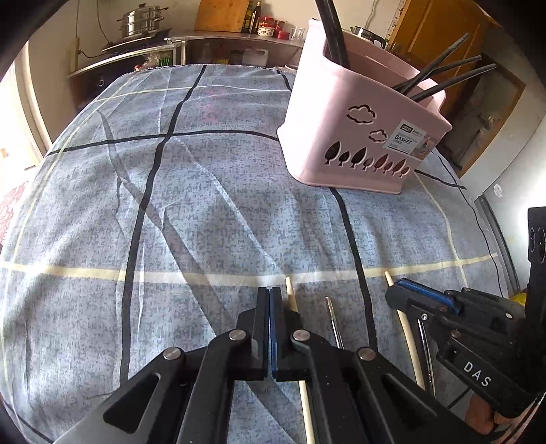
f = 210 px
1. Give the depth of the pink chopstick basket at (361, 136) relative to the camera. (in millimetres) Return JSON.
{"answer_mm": 145}
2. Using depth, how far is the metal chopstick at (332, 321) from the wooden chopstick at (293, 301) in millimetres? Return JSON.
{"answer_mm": 31}
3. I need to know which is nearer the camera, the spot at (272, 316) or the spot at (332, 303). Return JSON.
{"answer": "spot at (272, 316)"}
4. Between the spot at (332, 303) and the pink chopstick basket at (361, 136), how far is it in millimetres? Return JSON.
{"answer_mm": 132}
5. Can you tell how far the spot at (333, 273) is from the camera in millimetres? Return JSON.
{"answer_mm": 144}
